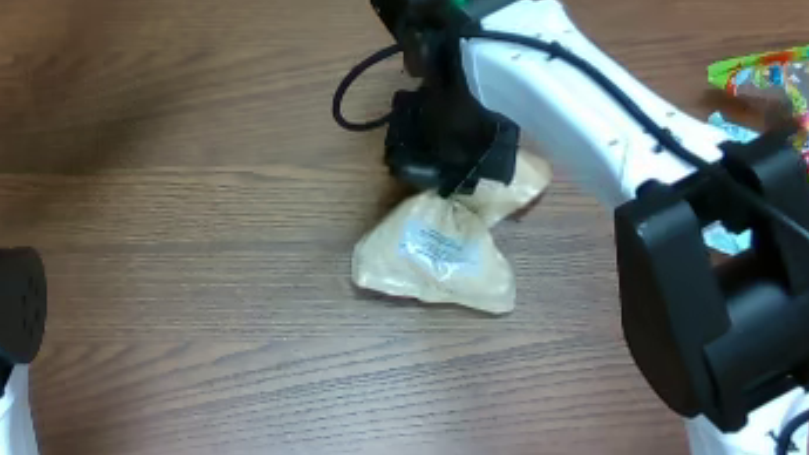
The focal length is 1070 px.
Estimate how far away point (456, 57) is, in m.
0.661
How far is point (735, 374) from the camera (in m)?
0.521
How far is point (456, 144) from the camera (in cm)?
78.7
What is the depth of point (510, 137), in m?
0.832
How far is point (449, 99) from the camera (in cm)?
73.9
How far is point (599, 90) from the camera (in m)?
0.577
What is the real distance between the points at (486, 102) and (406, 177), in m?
0.185
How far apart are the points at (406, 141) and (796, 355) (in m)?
0.362
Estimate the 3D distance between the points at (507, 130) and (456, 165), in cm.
5.4
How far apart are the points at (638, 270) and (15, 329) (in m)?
0.310
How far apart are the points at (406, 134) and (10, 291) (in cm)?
39.0
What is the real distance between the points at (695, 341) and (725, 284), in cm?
4.2
